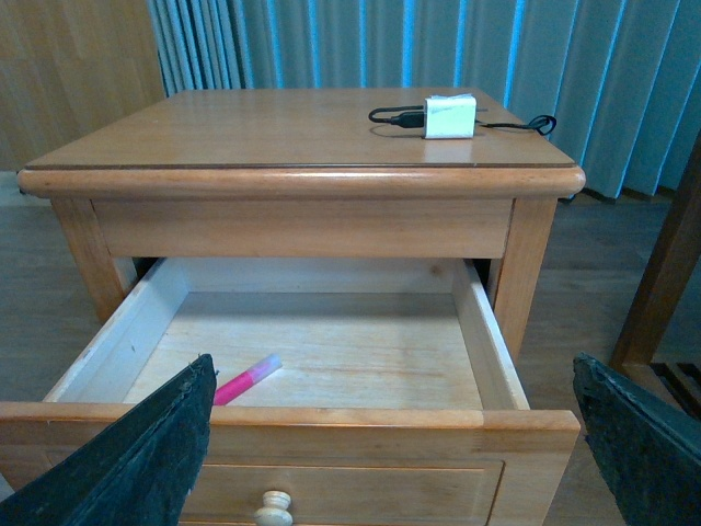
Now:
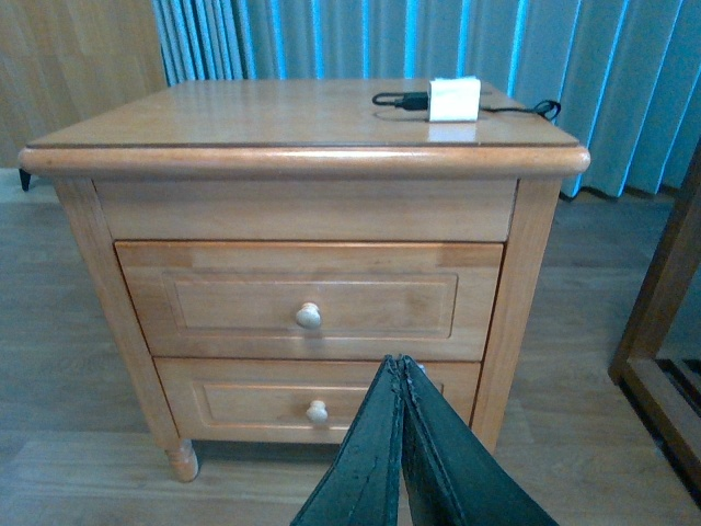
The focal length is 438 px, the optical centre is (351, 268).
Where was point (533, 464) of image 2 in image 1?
hidden
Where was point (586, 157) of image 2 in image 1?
[581, 176]
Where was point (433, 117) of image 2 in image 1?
[429, 134]
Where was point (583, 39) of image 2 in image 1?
[580, 41]
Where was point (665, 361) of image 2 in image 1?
[660, 365]
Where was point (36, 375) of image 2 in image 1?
[36, 382]
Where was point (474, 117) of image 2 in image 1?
[470, 134]
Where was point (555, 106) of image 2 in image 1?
[551, 121]
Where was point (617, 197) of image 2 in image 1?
[614, 199]
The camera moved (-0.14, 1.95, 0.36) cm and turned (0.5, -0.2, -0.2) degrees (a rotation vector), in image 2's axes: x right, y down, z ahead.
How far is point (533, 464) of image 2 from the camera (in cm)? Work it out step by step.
Same point in image 1: hidden, so can't triangulate
Estimated depth: about 65.5 cm
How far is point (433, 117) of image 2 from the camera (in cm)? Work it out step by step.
Same point in image 1: (429, 134)
Lens distortion: small
Corrected for the turn = (429, 134) rotated by (-0.5, 0.2, 0.2) degrees = (431, 138)
Shift in y = 138 - 117 = 21 px
Pixels from centre = 138 - 268 = -130 px
Depth = (focal length * move down - pixels from centre * move ahead) / shift = (438 * 1.95 - (-130) * 0.36) / 21 = (854.1 - (-46.8)) / 21 = 900.9 / 21 = 42.9 cm
